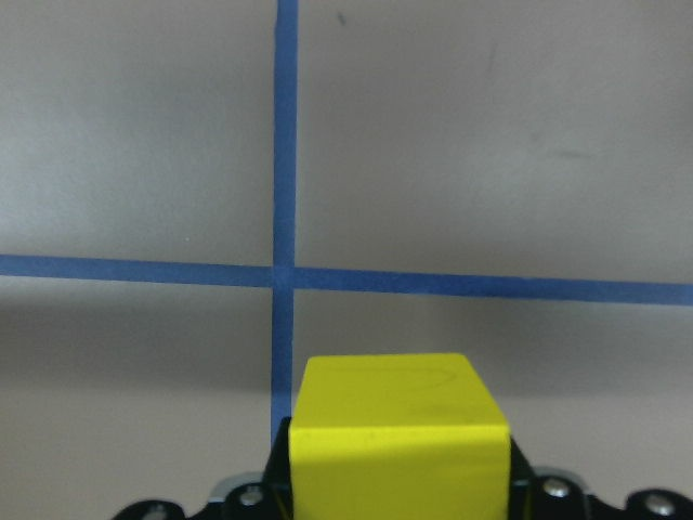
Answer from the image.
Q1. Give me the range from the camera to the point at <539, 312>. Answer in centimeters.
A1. Maybe 23.3 centimeters.

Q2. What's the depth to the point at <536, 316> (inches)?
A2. About 9.2 inches from the camera.

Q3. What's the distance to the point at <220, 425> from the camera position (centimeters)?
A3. Looks like 24.9 centimeters.

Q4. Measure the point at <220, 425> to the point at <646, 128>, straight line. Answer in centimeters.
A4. Somewhere around 24.0 centimeters.

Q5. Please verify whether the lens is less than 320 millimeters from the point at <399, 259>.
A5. Yes.

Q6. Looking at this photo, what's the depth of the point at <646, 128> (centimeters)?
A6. Looks like 21.7 centimeters.

